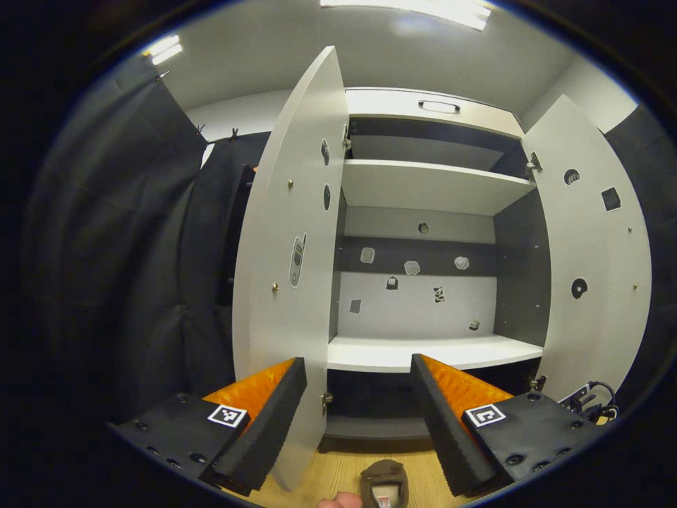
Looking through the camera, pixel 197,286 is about 34 inches away.
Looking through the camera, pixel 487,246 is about 27 inches away.
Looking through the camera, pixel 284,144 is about 7 inches away.
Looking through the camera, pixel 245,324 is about 5 inches away.
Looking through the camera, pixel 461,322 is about 26 inches away.
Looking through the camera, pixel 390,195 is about 26 inches away.
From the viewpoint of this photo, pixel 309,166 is 9 inches away.
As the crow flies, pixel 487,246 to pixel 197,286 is 47 inches.
